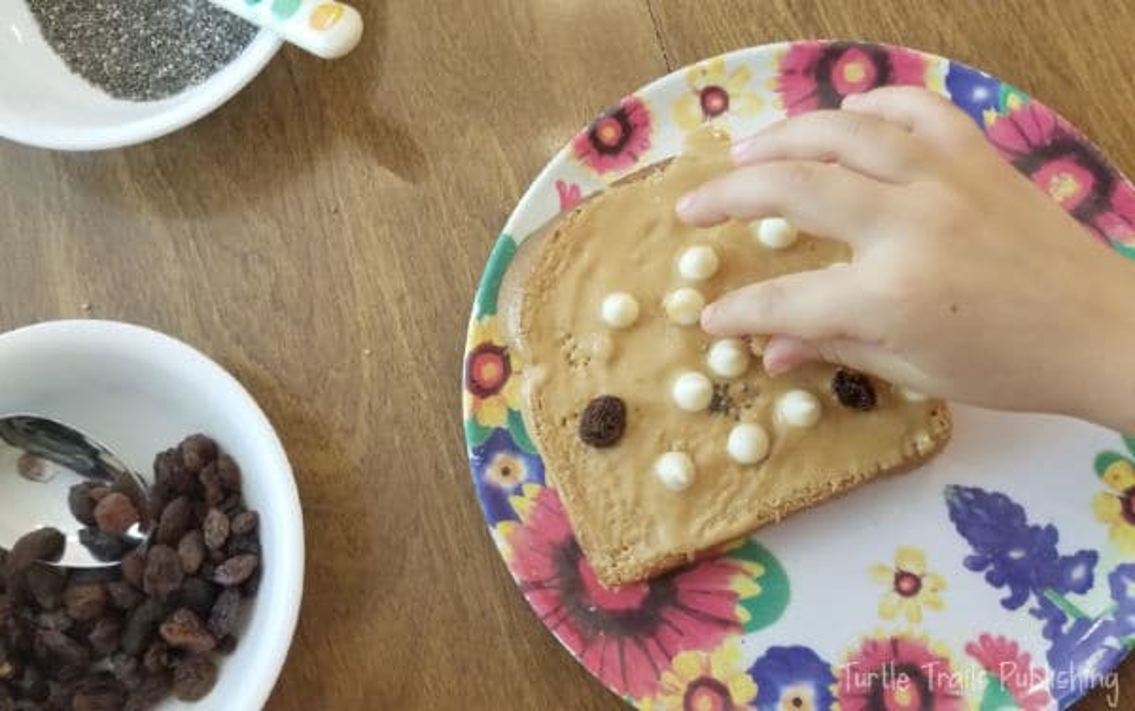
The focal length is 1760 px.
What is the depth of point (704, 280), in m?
0.525
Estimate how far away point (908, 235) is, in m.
0.469
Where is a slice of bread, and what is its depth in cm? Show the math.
Location: (651, 365)
Opposite edges: (541, 233), (799, 509)
Size in pixels = sqrt((799 - 541)^2 + (509 - 233)^2) = 378 px
True size ≈ 11.3 cm
Distance from the camera = focal length * true size / size in pixels = 1760 * 11.3 / 378 = 52.6 cm
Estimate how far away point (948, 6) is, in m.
0.554
